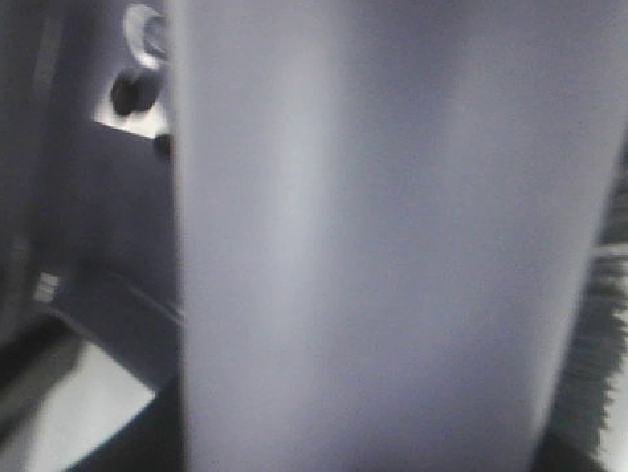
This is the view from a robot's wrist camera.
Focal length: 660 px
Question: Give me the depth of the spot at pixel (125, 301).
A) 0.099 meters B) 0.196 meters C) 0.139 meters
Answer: B)

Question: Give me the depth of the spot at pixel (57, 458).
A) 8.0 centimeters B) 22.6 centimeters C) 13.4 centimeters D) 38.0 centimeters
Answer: B)

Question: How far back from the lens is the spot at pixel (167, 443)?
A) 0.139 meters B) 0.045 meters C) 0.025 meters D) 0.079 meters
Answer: D)

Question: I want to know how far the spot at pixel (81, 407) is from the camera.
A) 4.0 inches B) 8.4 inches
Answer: B)

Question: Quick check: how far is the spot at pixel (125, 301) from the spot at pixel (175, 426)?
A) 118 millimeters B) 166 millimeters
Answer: A)

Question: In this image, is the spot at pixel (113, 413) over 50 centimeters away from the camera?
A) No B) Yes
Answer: A)

